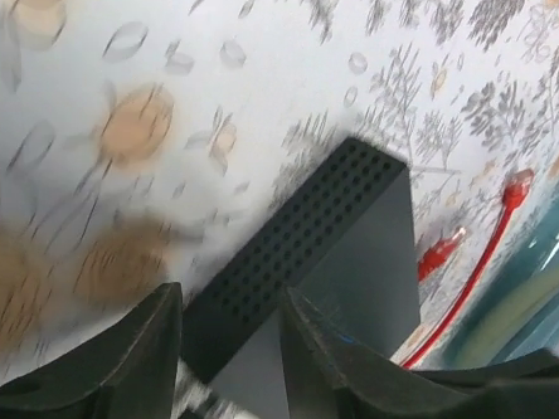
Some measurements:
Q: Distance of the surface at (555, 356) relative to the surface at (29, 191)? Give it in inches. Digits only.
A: 11.8
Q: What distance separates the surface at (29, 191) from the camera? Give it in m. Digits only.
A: 0.100
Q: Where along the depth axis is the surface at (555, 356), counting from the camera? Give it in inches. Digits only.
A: 11.6
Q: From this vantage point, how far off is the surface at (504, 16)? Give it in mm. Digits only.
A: 228
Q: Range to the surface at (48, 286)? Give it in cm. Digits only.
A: 11.5
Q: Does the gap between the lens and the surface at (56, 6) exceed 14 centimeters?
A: no
